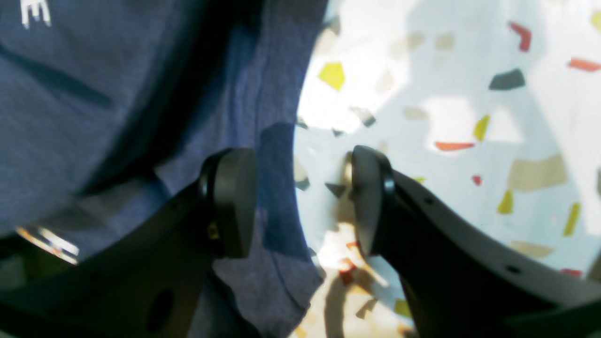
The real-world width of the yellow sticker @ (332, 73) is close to 0.4 in.
